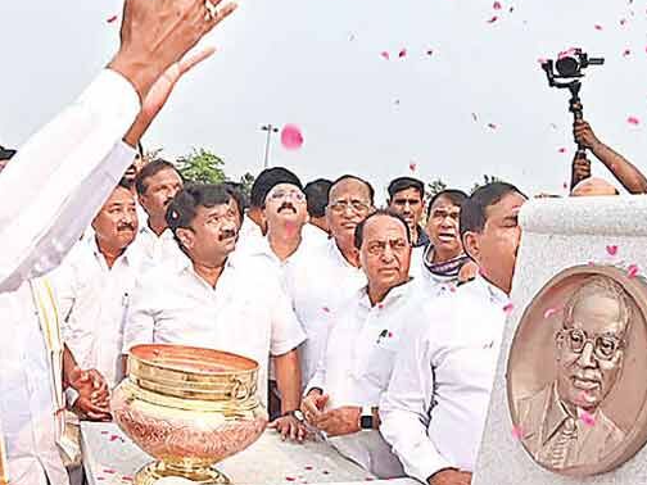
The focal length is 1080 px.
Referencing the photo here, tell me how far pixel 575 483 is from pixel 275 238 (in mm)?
4165

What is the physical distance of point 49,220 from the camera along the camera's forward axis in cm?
196

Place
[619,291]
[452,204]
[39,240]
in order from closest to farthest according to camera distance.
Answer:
[39,240] → [619,291] → [452,204]

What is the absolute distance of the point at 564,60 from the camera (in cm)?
525

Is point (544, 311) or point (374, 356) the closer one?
point (544, 311)

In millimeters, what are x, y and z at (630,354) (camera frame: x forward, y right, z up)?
(2341, 665, -244)

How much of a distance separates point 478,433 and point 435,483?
556 mm

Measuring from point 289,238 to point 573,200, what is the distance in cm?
384

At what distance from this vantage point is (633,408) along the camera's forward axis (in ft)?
7.51

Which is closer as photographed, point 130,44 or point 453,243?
point 130,44

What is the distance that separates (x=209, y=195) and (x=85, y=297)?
880mm

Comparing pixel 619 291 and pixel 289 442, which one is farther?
pixel 289 442

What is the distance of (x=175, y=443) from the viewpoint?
3.32 meters

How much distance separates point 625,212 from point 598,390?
0.41 metres

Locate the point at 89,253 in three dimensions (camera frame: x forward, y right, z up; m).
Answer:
(5.63, -1.23, -0.06)

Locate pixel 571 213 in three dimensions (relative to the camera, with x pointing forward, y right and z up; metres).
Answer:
(2.68, 0.61, 0.07)

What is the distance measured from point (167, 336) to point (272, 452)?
46.2 inches

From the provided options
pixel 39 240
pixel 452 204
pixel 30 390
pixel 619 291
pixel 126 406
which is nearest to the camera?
pixel 39 240

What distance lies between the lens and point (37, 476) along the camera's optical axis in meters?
4.27

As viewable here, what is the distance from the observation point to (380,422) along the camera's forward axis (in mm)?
4104

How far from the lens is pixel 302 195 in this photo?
6551mm

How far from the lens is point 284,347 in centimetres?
550

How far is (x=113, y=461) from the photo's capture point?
4.00 m
